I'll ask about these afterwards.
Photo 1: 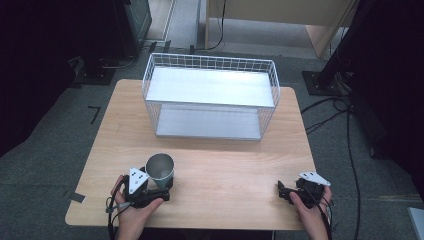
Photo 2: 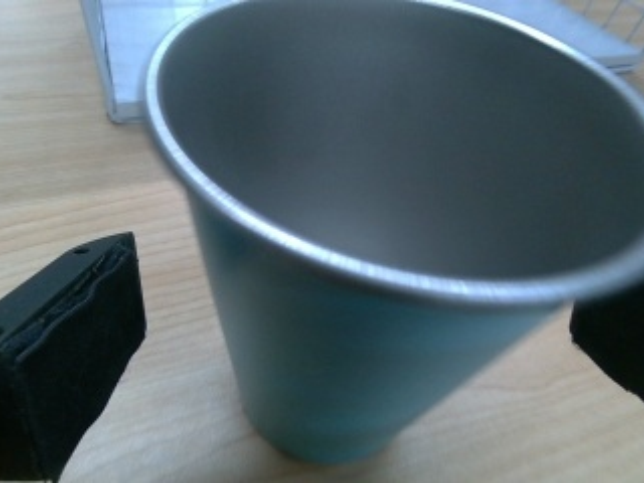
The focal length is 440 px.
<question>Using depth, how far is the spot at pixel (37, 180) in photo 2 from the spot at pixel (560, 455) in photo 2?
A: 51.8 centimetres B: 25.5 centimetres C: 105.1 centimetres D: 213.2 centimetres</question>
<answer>B</answer>
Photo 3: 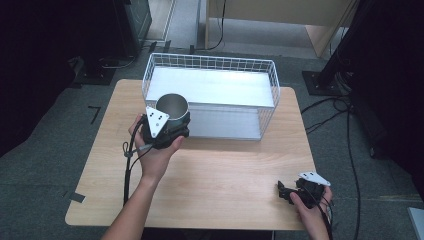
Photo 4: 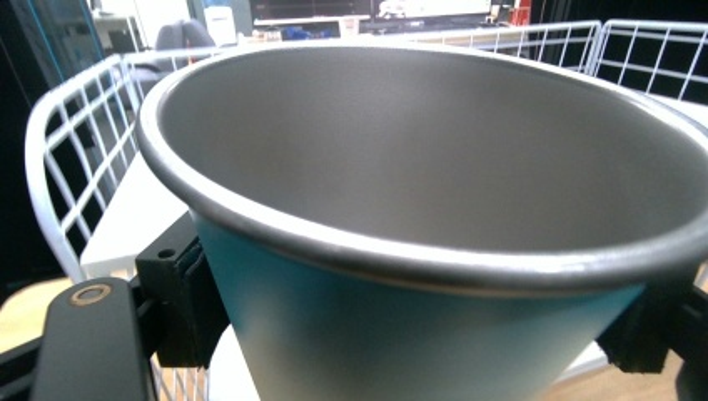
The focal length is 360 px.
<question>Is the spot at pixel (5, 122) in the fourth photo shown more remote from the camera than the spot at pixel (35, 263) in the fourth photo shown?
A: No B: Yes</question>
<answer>A</answer>
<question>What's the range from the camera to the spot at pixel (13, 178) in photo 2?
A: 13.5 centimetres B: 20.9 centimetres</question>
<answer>B</answer>
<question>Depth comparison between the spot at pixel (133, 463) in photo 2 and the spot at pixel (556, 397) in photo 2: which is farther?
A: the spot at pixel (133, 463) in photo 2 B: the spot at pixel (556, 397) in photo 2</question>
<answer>B</answer>
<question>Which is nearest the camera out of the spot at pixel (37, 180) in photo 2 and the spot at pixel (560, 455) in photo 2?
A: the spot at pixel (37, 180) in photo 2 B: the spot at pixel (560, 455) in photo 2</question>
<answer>B</answer>
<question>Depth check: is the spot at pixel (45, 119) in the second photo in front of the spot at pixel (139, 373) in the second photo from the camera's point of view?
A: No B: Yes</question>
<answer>A</answer>
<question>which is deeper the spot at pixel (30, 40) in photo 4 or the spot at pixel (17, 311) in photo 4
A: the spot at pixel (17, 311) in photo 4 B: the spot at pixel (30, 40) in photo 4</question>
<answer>B</answer>
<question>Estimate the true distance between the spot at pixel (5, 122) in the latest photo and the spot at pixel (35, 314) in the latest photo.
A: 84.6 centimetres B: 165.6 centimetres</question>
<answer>A</answer>
